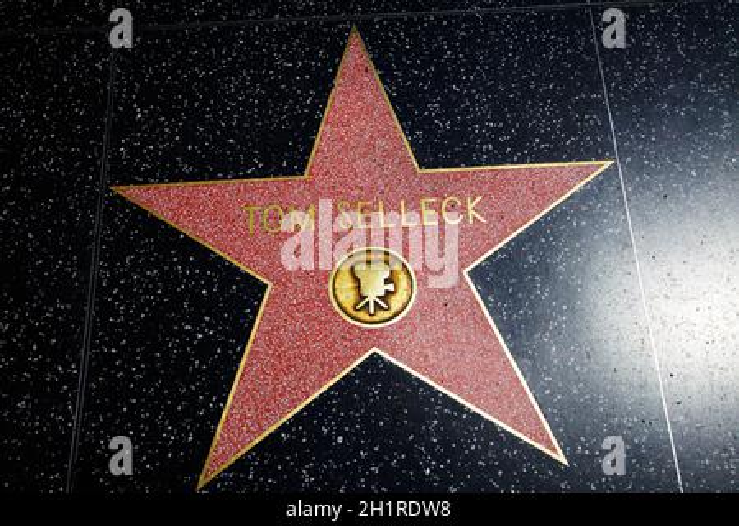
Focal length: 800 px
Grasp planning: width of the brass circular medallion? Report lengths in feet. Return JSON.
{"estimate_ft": 0.5}
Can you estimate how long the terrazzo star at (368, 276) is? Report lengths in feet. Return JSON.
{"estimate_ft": 2.7}
